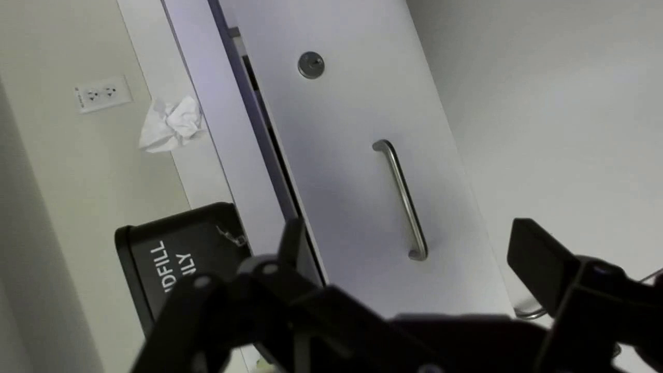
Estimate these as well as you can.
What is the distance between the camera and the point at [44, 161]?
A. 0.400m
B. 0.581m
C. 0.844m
C.
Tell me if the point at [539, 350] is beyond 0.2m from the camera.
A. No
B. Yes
A.
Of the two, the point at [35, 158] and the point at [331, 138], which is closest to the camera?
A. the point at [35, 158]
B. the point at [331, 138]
B.
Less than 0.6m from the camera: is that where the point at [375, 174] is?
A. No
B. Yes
B.
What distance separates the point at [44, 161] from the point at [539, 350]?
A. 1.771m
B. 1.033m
B.
